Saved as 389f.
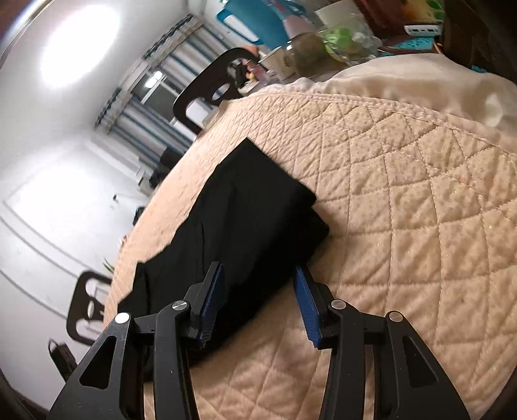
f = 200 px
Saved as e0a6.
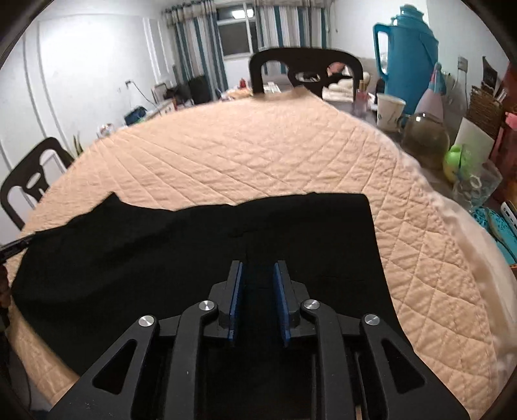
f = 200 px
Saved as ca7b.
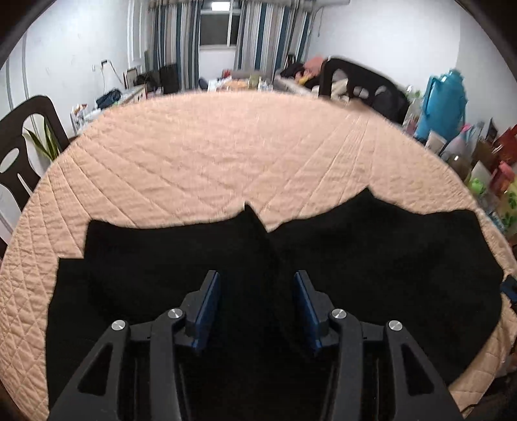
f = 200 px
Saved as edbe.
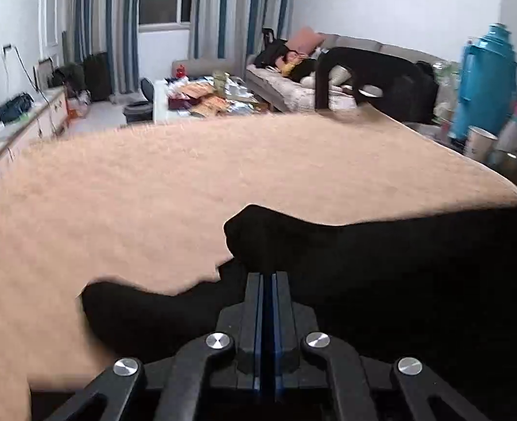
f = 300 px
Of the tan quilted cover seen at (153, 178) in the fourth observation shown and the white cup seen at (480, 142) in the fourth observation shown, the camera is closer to the tan quilted cover.
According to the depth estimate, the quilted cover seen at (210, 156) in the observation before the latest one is 9.3 in from the camera.
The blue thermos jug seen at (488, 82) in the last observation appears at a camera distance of 21.0 in.
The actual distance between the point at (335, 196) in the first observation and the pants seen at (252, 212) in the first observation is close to 2.5 in.
